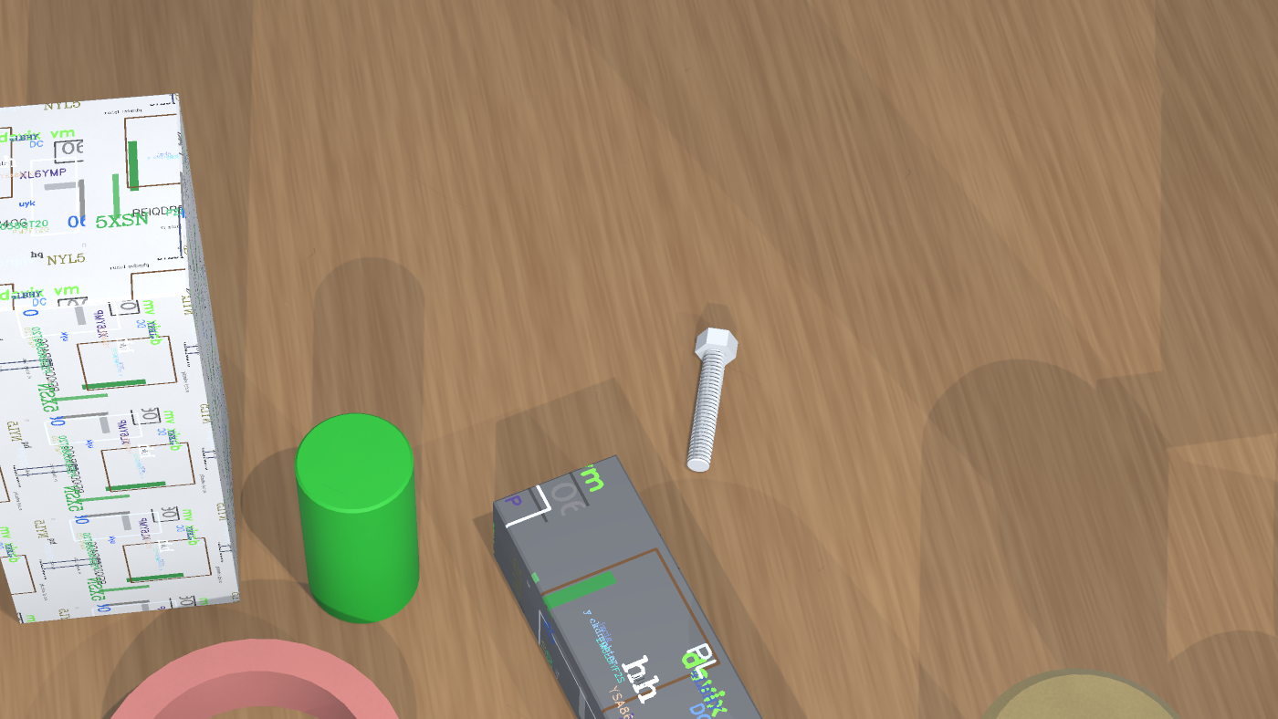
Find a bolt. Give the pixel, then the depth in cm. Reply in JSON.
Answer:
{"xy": [708, 395], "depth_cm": 95.4}

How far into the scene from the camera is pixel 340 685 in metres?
0.870

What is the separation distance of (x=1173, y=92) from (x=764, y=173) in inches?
6.40

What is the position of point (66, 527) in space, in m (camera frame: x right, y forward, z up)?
(-0.178, 0.860, -0.052)

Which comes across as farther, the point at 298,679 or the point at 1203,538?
the point at 1203,538

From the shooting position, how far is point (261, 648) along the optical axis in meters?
0.876

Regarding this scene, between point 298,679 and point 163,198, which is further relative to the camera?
point 298,679

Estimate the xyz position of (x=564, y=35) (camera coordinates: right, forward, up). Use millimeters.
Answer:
(-28, 1056, 124)

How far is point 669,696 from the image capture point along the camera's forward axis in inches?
33.83

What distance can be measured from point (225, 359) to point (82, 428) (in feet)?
0.503

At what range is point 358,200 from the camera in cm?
100.8

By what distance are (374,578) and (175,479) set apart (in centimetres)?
7.8

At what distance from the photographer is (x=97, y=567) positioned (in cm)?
88.2

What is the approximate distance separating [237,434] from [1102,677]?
0.326 meters

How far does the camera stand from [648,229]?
1006 mm

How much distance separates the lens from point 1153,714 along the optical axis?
0.765 meters

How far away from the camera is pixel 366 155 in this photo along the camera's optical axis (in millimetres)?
1020
